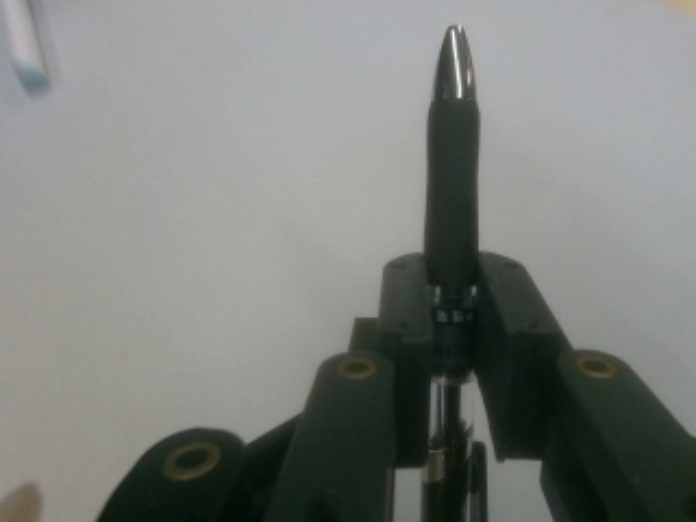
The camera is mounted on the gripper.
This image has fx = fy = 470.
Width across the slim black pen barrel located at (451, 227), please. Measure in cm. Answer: About 1.0 cm, judging by the image.
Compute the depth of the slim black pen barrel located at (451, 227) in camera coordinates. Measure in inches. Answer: It's 3.9 in away.
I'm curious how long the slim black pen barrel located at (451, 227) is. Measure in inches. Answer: 1.5 in end to end.
